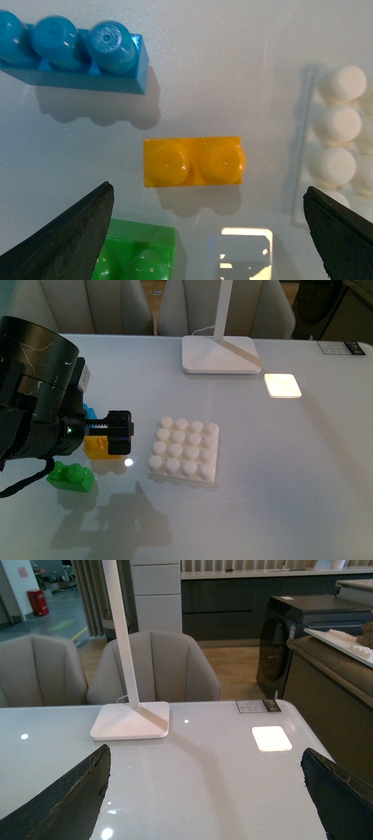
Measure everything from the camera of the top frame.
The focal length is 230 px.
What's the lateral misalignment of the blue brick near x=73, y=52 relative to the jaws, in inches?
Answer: 3.0 inches left
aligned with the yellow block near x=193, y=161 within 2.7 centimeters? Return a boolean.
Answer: true
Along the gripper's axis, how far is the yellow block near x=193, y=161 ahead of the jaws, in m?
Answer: ~0.040 meters
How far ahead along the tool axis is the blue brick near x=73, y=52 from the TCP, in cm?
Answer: ~6.8 centimeters
